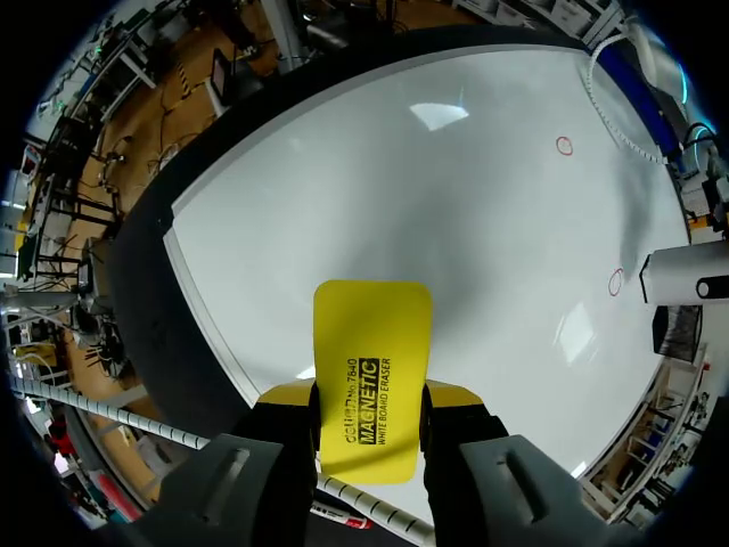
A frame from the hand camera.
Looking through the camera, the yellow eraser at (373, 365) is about 9 cm away.
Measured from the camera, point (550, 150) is 16 cm away.
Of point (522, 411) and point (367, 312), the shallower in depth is point (367, 312).
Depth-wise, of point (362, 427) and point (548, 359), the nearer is point (362, 427).
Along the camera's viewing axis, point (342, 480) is 8 cm out.
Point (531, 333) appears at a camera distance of 16 cm.
